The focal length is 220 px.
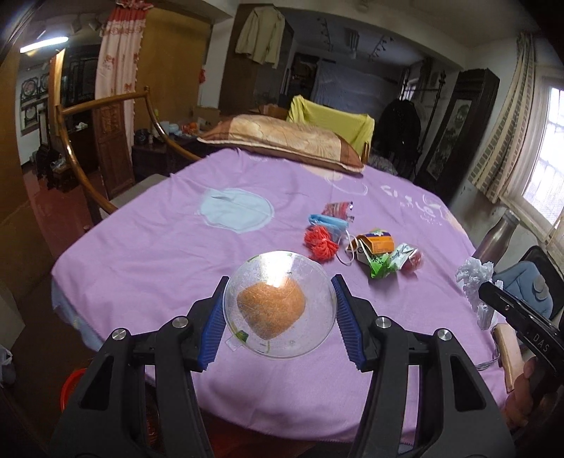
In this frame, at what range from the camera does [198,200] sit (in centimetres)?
41.0

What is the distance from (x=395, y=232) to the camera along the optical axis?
485mm

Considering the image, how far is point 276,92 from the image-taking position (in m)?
2.864

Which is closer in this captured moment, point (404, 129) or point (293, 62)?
point (404, 129)

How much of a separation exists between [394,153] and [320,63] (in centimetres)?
349.3

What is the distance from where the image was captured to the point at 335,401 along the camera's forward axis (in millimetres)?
167

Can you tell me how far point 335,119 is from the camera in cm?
127.8

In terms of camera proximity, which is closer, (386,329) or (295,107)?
(386,329)

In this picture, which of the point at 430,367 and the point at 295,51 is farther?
the point at 295,51

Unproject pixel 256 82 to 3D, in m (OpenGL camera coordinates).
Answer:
(-0.310, 1.623, -2.053)

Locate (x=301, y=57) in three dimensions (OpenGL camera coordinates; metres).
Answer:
(0.429, 4.098, -4.108)

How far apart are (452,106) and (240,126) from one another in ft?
7.178

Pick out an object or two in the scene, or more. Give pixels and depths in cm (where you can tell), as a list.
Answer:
- blue mask (326, 223): 38.2 cm
- red net (322, 242)
- green wrapper (384, 264): 30.1 cm
- purple cloth (169, 254): 28.6 cm
- orange-and-white carton (374, 246): 34.8 cm
- round cup (280, 305)

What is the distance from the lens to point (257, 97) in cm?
225.6

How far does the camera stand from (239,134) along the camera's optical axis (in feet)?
2.227

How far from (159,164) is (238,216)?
154.4 cm

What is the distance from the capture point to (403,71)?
3.313 meters

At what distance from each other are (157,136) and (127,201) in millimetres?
1310
